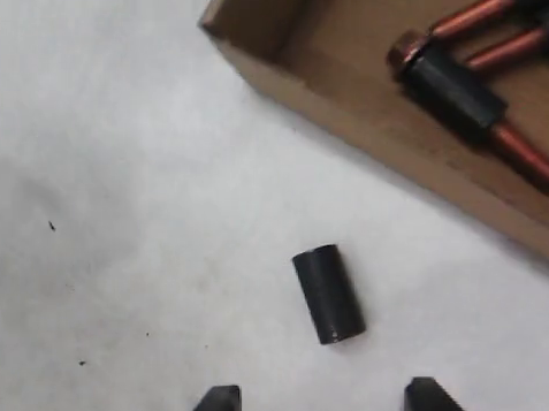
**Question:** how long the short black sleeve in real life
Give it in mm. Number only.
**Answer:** 33

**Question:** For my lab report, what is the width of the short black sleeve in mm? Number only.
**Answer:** 17

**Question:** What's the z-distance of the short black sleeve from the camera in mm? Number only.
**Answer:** 199

